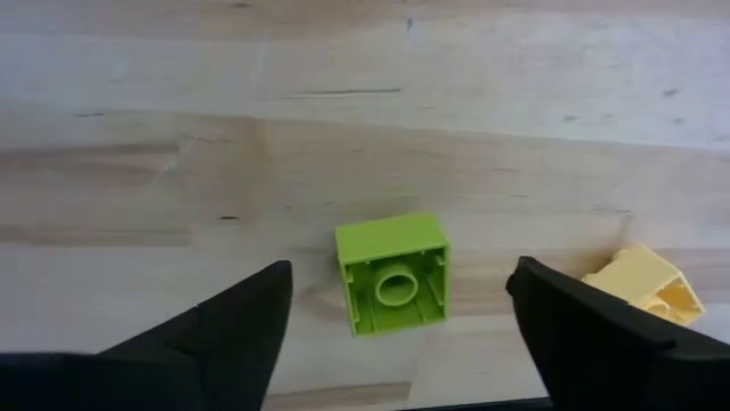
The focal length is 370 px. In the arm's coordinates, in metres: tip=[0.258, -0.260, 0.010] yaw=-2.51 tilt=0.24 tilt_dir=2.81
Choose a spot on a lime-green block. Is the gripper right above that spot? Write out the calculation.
Lime-green block: at (394, 274)
Where the gripper would land: (402, 272)
Gap right in the picture ≈ -0.003 m
Gap up in the picture ≈ 0.001 m
Picture right, in the arm's axes = (cos(yaw), sin(yaw)) = (cos(-2.51), sin(-2.51)) = (-0.807, -0.590)
Picture up, in the arm's axes = (-sin(yaw), cos(yaw)) = (0.590, -0.807)
Move = gap right × picture right + gap up × picture up = -0.003 × (-0.807, -0.590) + 0.001 × (0.590, -0.807) = (0.003, 0.001) m
New position = tip + move = (0.258, -0.260) + (0.003, 0.001) = (0.261, -0.259) m
Length of the move = √(0.003² + 0.001²) = 0.003 m
Lined up (within 0.02 m)? 0.003 < 0.02, so yes
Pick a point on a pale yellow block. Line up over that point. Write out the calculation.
Pale yellow block: at (645, 288)
Where the gripper would land: (402, 272)
Gap right in the picture ≈ 0.090 m
Gap up in the picture ≈ -0.021 m
Picture right, in the arm's axes = (cos(yaw), sin(yaw)) = (cos(-2.51), sin(-2.51)) = (-0.807, -0.590)
Picture up, in the arm's axes = (-sin(yaw), cos(yaw)) = (0.590, -0.807)
Move = gap right × picture right + gap up × picture up = 0.090 × (-0.807, -0.590) + (-0.021) × (0.590, -0.807) = (-0.085, -0.036) m
New position = tip + move = (0.258, -0.260) + (-0.085, -0.036) = (0.173, -0.296) m
Length of the move = √((-0.085)² + (-0.036)²) = 0.092 m
Lined up before the move (within 0.02 m)? 0.092 ≥ 0.02, so no
